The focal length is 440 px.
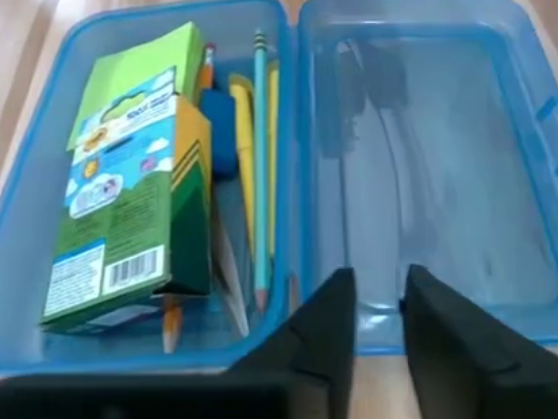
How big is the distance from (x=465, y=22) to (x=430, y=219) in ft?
0.543

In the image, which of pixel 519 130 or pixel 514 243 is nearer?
pixel 514 243

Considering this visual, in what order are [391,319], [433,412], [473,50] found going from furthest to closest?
[473,50], [391,319], [433,412]

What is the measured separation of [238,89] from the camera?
0.887 ft

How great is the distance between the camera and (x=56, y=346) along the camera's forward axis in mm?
222

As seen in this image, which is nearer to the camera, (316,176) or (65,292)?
(65,292)

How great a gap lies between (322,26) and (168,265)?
213 mm

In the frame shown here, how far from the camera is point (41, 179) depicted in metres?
0.252

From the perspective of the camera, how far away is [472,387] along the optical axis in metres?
0.058

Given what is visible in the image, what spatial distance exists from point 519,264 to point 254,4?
0.210 metres

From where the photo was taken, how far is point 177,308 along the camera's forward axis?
212mm

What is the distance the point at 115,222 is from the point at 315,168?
0.354 feet

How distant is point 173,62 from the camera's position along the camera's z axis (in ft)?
0.830

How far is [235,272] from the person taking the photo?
0.732ft

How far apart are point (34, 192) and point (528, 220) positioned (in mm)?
258

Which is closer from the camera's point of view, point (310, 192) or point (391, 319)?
point (391, 319)

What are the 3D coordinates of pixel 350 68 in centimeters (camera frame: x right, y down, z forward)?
(5.0, -9.6, 29.4)

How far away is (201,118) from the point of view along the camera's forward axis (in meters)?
0.246

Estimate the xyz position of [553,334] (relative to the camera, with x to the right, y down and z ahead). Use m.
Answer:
(0.119, 0.055, 0.174)

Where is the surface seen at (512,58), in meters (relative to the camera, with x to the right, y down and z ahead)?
(0.154, -0.100, 0.269)

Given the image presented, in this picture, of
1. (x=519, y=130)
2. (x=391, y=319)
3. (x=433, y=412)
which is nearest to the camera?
(x=433, y=412)

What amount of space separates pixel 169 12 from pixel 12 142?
0.143m

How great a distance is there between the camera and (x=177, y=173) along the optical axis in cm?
21.1
